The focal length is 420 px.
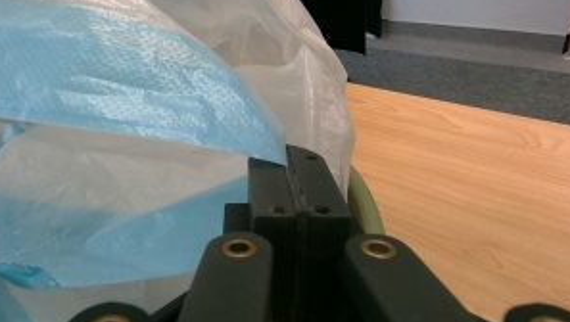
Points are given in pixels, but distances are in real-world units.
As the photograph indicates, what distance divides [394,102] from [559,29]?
1.392 metres

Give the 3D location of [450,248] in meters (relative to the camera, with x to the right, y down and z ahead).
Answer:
(0.151, 0.081, 0.400)

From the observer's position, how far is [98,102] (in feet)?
0.347

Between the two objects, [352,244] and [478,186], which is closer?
[352,244]

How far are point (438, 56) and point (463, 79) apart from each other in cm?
20.8

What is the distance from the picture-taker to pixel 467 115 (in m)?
0.536

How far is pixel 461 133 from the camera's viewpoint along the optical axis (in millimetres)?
514

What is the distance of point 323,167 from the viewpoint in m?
0.102

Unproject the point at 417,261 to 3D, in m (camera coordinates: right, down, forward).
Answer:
(0.021, 0.016, 0.070)

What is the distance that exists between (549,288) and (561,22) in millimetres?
1583

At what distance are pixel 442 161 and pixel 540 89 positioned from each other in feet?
4.170

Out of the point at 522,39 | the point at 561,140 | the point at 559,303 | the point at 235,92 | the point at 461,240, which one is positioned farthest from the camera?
the point at 522,39

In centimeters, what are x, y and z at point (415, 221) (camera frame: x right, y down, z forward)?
(12.9, 6.0, 43.1)

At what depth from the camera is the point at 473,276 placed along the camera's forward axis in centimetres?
37.5

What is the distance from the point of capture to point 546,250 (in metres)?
0.382

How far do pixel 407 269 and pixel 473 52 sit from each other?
75.20 inches

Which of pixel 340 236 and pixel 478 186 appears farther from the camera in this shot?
pixel 478 186

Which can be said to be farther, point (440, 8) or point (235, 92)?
point (440, 8)

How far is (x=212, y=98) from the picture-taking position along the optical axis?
10.9 centimetres

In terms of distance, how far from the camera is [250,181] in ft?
0.308

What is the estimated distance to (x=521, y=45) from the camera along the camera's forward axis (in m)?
1.698

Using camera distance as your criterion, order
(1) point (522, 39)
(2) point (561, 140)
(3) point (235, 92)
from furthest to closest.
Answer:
(1) point (522, 39) → (2) point (561, 140) → (3) point (235, 92)
